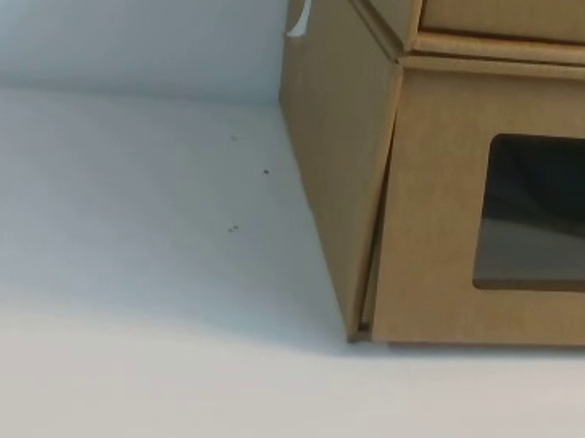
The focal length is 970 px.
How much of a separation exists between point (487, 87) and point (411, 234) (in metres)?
0.072

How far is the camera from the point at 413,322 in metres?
0.445

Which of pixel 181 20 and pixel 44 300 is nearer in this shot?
pixel 44 300

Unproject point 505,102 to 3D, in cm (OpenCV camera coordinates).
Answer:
(9.1, -5.0, 41.2)

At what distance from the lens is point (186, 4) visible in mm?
716

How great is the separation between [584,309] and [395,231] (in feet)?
0.343

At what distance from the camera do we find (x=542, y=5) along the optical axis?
1.322 ft

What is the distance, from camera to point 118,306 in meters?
0.459

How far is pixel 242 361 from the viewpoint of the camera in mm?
429

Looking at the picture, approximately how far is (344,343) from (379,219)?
0.063 meters

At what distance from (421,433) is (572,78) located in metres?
0.162

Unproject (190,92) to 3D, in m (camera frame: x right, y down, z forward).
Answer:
(-0.077, -0.096, 0.745)

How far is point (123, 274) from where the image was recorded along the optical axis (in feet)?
1.596

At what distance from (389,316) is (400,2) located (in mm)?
139

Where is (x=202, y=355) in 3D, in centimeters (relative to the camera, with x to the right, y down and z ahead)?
(-3.9, 6.0, 43.1)

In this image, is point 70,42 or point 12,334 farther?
point 70,42

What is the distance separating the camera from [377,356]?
1.460 ft

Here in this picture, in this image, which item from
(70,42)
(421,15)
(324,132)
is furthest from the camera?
(70,42)

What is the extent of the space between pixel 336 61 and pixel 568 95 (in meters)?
0.153

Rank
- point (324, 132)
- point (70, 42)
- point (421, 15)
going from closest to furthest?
point (421, 15)
point (324, 132)
point (70, 42)

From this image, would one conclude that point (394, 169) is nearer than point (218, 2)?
Yes

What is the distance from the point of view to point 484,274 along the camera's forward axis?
17.50 inches

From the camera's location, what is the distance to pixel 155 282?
48.3cm
